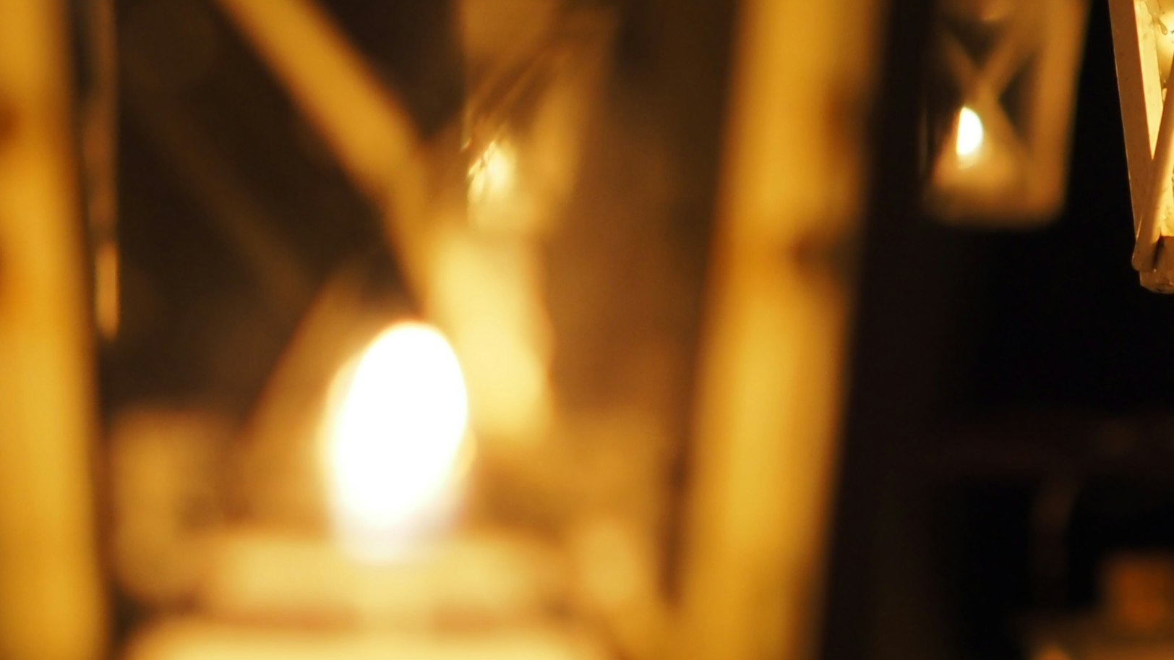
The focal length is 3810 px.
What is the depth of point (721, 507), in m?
0.451
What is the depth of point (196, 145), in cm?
46.2
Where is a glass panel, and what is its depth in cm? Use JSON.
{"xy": [325, 277], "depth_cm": 46.2}
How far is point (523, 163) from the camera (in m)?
0.455
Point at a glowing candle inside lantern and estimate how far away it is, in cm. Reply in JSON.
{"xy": [397, 442], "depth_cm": 45.7}
